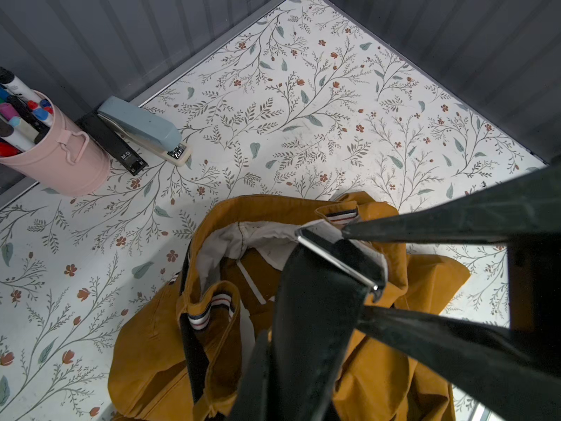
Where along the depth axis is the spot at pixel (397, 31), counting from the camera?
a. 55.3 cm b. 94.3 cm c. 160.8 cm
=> a.
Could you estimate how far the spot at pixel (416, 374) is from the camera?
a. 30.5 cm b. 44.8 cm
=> a.
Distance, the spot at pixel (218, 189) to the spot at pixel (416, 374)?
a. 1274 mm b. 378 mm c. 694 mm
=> b.
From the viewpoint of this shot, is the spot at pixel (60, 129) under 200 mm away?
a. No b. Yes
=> a.
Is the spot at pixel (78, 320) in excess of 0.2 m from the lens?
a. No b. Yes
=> b.
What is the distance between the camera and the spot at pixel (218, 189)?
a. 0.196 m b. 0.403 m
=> b.
